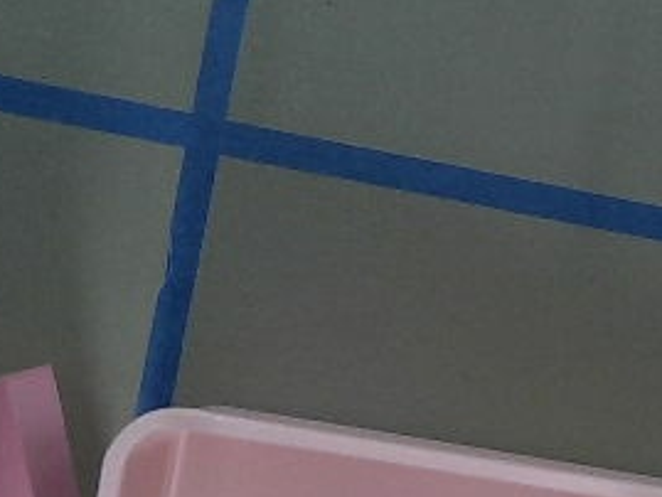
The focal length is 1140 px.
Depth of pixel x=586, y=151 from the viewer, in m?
The depth is 0.341 metres.
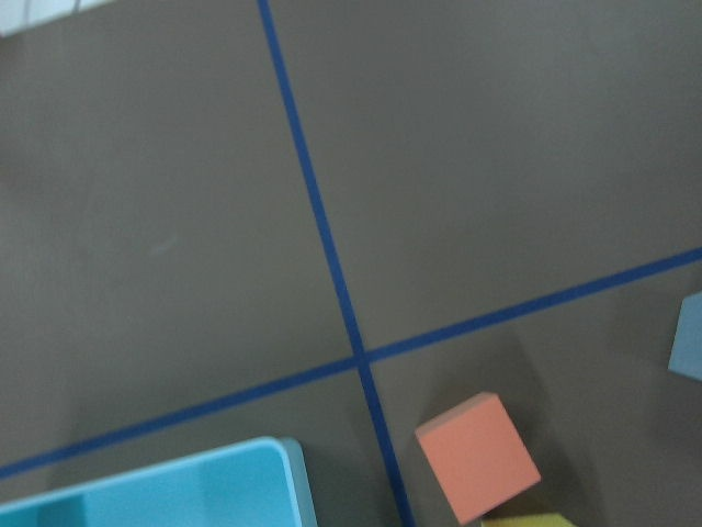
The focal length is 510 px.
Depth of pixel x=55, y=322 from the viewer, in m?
The depth is 0.449 metres.
